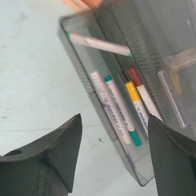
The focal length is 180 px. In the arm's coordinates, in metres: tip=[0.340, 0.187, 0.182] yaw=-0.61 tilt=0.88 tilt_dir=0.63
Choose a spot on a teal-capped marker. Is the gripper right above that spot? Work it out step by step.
Teal-capped marker: at (121, 110)
Spot straight below the gripper: (94, 107)
Gap right in the image ≈ 0.051 m
Gap up in the image ≈ -0.010 m
Image right, in the arm's axes = (cos(yaw), sin(yaw)) = (cos(-0.61), sin(-0.61)) = (0.820, -0.573)
Image up, in the arm's axes = (-sin(yaw), cos(yaw)) = (0.573, 0.820)
Move = gap right × image right + gap up × image up = 0.051 × (0.820, -0.573) + (-0.010) × (0.573, 0.820) = (0.036, -0.037) m
Goal = tip + move = (0.340, 0.187) + (0.036, -0.037) = (0.376, 0.150) m
Length of the move = √(0.036² + (-0.037)²) = 0.052 m
Lined up (within 0.02 m)? 0.052 ≥ 0.02, so no
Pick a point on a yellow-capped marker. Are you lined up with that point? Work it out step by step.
Yellow-capped marker: at (136, 101)
Spot straight below the gripper: (94, 107)
Gap right in the image ≈ 0.074 m
Gap up in the image ≈ 0.003 m
Image right, in the arm's axes = (cos(yaw), sin(yaw)) = (cos(-0.61), sin(-0.61)) = (0.820, -0.573)
Image up, in the arm's axes = (-sin(yaw), cos(yaw)) = (0.573, 0.820)
Move = gap right × image right + gap up × image up = 0.074 × (0.820, -0.573) + 0.003 × (0.573, 0.820) = (0.062, -0.040) m
Goal = tip + move = (0.340, 0.187) + (0.062, -0.040) = (0.402, 0.147) m
Length of the move = √(0.062² + (-0.040)²) = 0.074 m
Lined up (within 0.02 m)? 0.074 ≥ 0.02, so no
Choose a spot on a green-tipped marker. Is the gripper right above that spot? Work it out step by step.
Green-tipped marker: at (99, 44)
Spot straight below the gripper: (94, 107)
Gap right in the image ≈ 0.015 m
Gap up in the image ≈ 0.083 m
Image right, in the arm's axes = (cos(yaw), sin(yaw)) = (cos(-0.61), sin(-0.61)) = (0.820, -0.573)
Image up, in the arm's axes = (-sin(yaw), cos(yaw)) = (0.573, 0.820)
Move = gap right × image right + gap up × image up = 0.015 × (0.820, -0.573) + 0.083 × (0.573, 0.820) = (0.060, 0.059) m
Goal = tip + move = (0.340, 0.187) + (0.060, 0.059) = (0.400, 0.246) m
Length of the move = √(0.060² + 0.059²) = 0.084 m
Lined up (within 0.02 m)? 0.084 ≥ 0.02, so no
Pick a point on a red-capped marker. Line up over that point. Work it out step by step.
Red-capped marker: at (141, 90)
Spot straight below the gripper: (94, 107)
Gap right in the image ≈ 0.082 m
Gap up in the image ≈ 0.018 m
Image right, in the arm's axes = (cos(yaw), sin(yaw)) = (cos(-0.61), sin(-0.61)) = (0.820, -0.573)
Image up, in the arm's axes = (-sin(yaw), cos(yaw)) = (0.573, 0.820)
Move = gap right × image right + gap up × image up = 0.082 × (0.820, -0.573) + 0.018 × (0.573, 0.820) = (0.078, -0.032) m
Goal = tip + move = (0.340, 0.187) + (0.078, -0.032) = (0.418, 0.155) m
Length of the move = √(0.078² + (-0.032)²) = 0.084 m
Lined up to begin with (within 0.02 m)? 0.084 ≥ 0.02, so no
